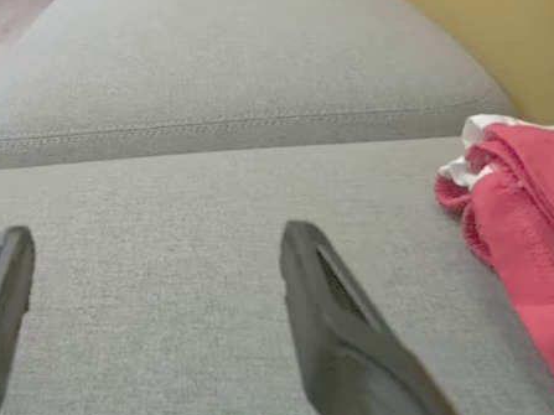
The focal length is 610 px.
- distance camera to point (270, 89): 0.551m
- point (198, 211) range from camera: 0.311m
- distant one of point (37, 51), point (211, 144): point (37, 51)
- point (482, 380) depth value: 0.218m
